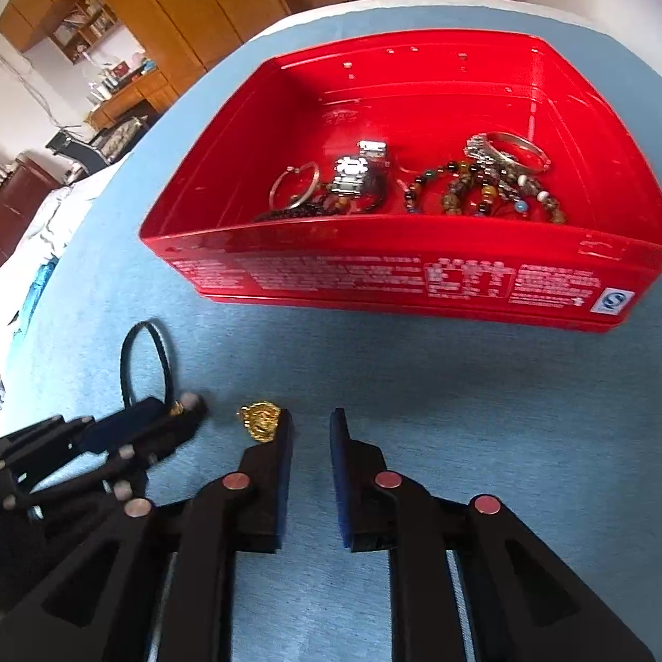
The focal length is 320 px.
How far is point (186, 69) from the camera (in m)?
1.619
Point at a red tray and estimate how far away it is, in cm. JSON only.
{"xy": [416, 91], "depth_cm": 21.7}
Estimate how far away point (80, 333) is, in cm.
25.6
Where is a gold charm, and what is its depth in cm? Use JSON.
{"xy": [258, 417], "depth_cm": 15.3}
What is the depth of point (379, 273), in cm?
12.3
